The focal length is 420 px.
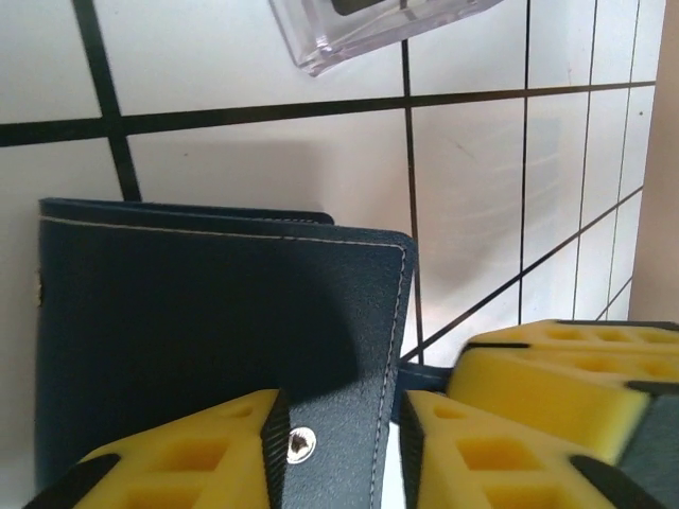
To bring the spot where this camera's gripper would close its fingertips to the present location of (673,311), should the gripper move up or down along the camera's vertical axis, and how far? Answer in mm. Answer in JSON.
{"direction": "down", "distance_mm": 29}

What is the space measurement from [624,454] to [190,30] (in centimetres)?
12.6

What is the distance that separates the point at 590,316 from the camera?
1.206 feet

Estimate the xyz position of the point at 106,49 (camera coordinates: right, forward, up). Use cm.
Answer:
(-4.6, 8.3, 4.2)

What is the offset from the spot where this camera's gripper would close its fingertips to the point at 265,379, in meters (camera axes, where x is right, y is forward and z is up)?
(-0.018, 0.001, 0.007)

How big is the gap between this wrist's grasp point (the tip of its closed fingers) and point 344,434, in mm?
17

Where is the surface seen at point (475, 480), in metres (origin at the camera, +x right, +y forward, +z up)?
(0.019, 0.058, -0.031)

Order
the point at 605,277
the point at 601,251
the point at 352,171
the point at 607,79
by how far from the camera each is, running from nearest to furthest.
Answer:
1. the point at 352,171
2. the point at 607,79
3. the point at 601,251
4. the point at 605,277

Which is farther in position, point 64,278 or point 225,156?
point 225,156

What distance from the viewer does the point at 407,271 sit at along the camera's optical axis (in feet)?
0.339

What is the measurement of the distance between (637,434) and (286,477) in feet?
0.250

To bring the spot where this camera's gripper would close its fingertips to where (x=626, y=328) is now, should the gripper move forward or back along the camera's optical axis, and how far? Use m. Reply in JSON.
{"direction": "forward", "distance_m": 0.025}

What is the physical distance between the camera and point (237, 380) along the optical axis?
0.092 meters

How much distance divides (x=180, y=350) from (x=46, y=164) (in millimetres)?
44

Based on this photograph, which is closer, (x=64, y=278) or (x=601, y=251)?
(x=64, y=278)

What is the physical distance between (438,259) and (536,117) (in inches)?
4.36

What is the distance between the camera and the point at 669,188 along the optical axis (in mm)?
450

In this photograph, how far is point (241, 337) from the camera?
0.297 feet

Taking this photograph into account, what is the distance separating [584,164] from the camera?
0.965 ft

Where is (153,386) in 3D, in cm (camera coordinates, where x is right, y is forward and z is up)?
(-3.7, 8.5, -2.6)

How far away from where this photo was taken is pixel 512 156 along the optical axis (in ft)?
0.703

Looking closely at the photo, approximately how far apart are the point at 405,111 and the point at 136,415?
12.5 centimetres

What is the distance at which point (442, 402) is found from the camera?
83mm

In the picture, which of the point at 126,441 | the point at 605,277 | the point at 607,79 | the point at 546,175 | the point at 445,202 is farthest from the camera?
the point at 605,277

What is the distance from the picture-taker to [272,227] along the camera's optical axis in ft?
0.290

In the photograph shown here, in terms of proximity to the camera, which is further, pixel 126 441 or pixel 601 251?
pixel 601 251
